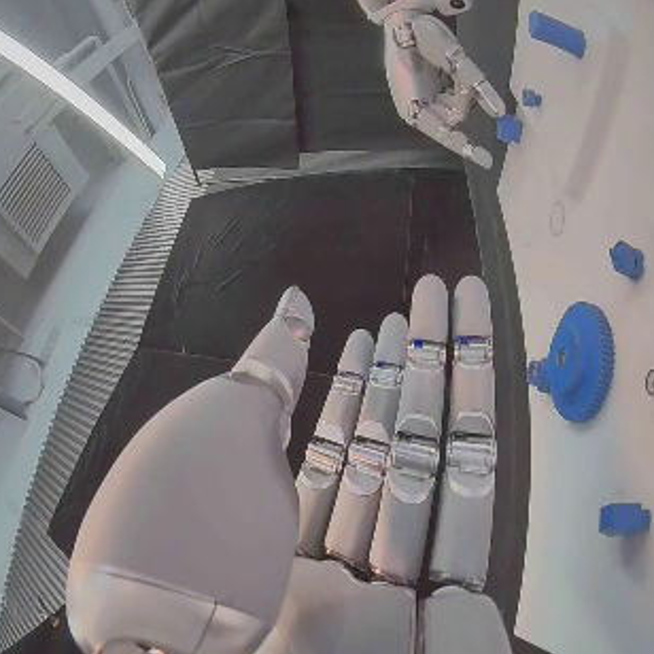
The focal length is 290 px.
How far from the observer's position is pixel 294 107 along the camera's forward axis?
108.6 cm

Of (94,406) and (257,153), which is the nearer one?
(94,406)

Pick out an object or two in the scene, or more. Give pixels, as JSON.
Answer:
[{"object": "gear", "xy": [574, 362]}]

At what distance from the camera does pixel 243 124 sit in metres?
1.145

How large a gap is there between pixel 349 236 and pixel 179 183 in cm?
118.8

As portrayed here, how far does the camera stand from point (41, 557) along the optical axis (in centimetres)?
64.2

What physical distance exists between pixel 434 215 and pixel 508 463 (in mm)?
865

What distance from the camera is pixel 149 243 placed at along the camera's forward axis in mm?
1346

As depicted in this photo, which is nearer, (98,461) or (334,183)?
(98,461)

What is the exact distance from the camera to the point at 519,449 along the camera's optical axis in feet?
0.755

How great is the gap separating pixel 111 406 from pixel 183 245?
26.30 inches

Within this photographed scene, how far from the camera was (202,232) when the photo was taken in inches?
47.49

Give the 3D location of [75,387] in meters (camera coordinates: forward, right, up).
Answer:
(1.033, -1.230, -0.195)

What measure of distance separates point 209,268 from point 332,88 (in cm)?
80.6

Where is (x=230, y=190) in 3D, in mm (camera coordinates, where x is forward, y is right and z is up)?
(1304, -444, 549)

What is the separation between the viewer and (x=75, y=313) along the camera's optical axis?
129.3 cm

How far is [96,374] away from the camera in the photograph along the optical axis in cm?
103.1
